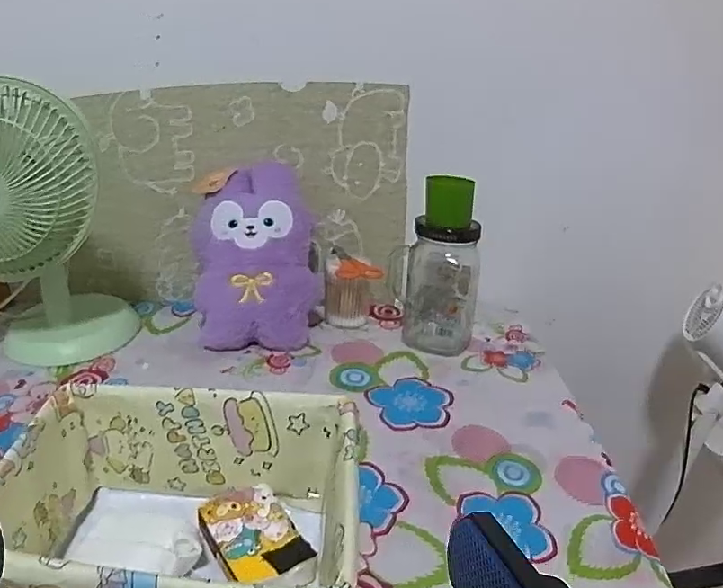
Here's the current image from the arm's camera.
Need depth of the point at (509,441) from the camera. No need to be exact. 18in.
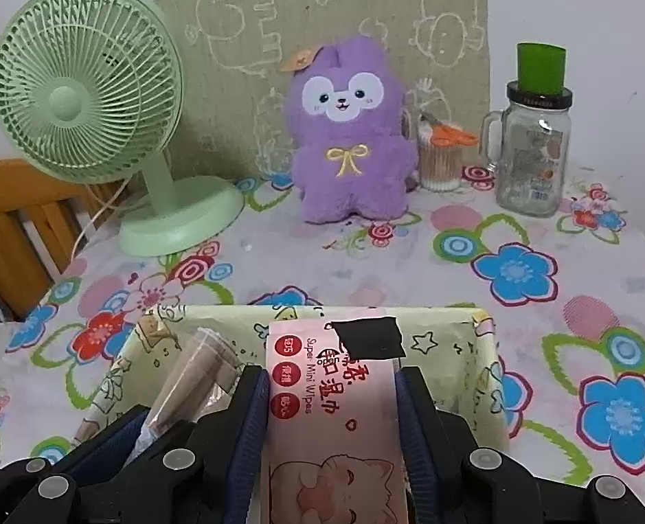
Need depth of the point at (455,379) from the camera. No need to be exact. 9in.
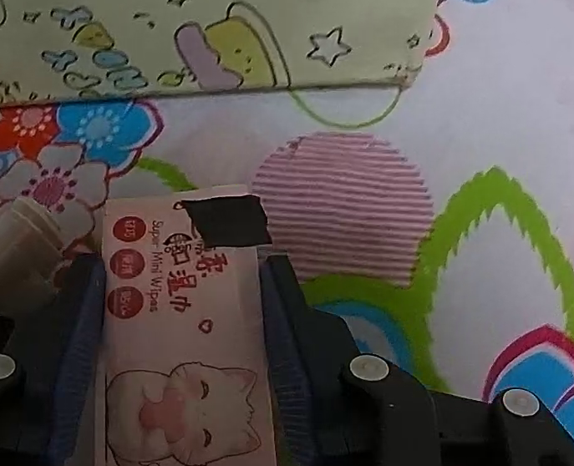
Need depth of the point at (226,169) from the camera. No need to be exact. 6in.
